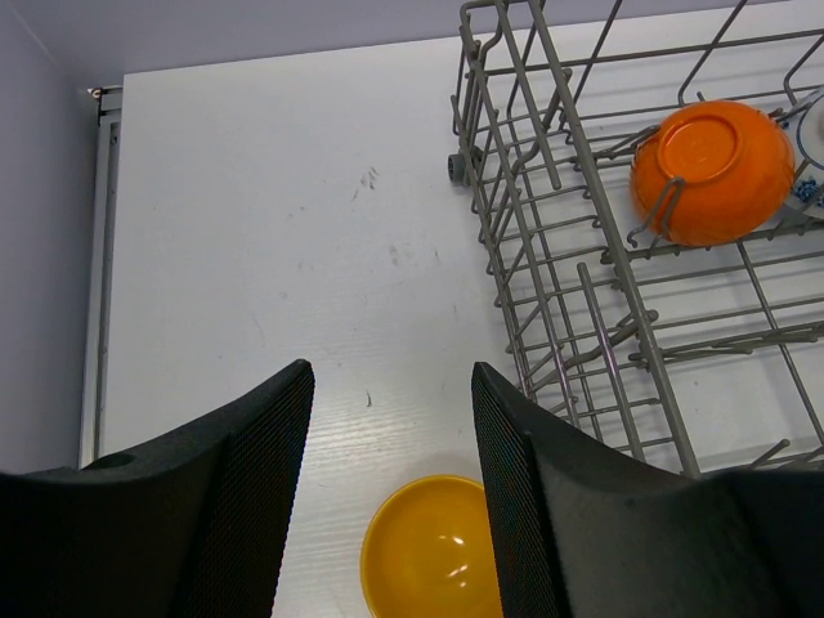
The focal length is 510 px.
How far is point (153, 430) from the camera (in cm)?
40.9
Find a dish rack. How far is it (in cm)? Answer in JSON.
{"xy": [645, 337], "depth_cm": 19.7}
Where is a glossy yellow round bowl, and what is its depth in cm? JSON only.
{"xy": [428, 560], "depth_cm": 36.5}
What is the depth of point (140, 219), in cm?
47.2
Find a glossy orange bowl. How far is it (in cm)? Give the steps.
Pixel: (730, 155)
Endpoints: (662, 124), (761, 223)
Apparent size = sqrt((761 - 662)**2 + (223 - 124)**2) = 140 px
Real size ~ 10.5 cm
Distance = focal length * real size / apparent size = 510 * 10.5 / 140 = 38.2 cm
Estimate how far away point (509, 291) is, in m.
0.431
